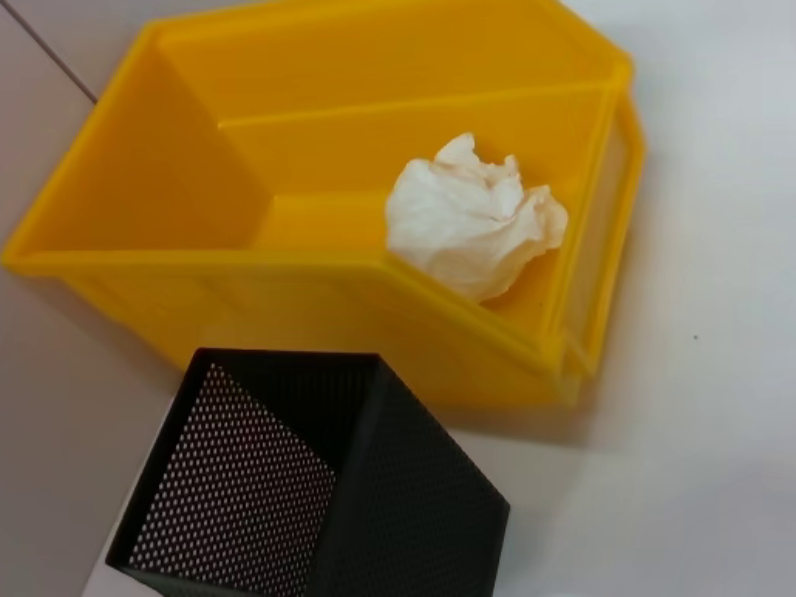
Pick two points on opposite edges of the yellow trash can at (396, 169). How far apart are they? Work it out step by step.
Real size ≈ 23.1 cm
Edges: (87, 123), (631, 205)
Apparent size = √((631 − 87)² + (205 − 123)²) = 550 px
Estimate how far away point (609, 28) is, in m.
0.48
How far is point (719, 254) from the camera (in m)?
0.37
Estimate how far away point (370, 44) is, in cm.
39.3
